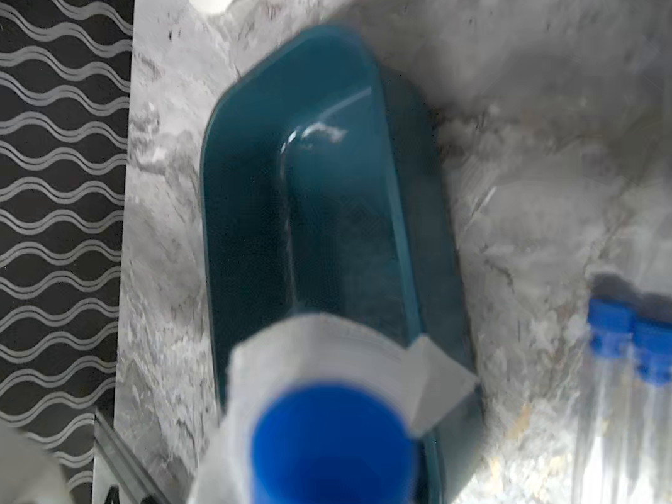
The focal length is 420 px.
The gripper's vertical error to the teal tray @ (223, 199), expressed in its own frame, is 4 centimetres down.
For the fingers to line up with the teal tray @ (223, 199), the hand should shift 7 centimetres left.
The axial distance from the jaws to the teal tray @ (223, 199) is 20 centimetres.
